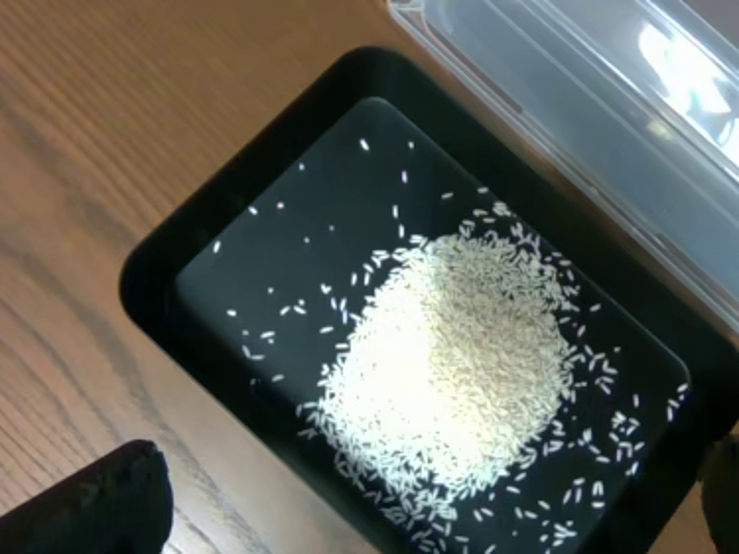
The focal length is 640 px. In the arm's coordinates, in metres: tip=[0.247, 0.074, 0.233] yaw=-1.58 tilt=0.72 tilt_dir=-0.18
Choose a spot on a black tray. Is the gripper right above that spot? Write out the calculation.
Black tray: at (306, 168)
Going straight down, the gripper lands at: (360, 427)
Offset right in the picture: about -0.035 m
Offset up in the picture: about 0.138 m
Picture right, in the arm's axes = (cos(yaw), sin(yaw)) = (cos(-1.58), sin(-1.58)) = (-0.009, -1.000)
Picture up, in the arm's axes = (-sin(yaw), cos(yaw)) = (1.000, -0.009)
Move = offset right * picture right + offset up * picture up = -0.035 * (-0.009, -1.000) + 0.138 * (1.000, -0.009) = (0.138, 0.034) m
Goal = tip + move = (0.247, 0.074) + (0.138, 0.034) = (0.385, 0.108) m
Distance to move = sqrt(0.138^2 + 0.034^2) = 0.142 m
Lined up (within 0.02 m)? 0.142 >= 0.02, so no
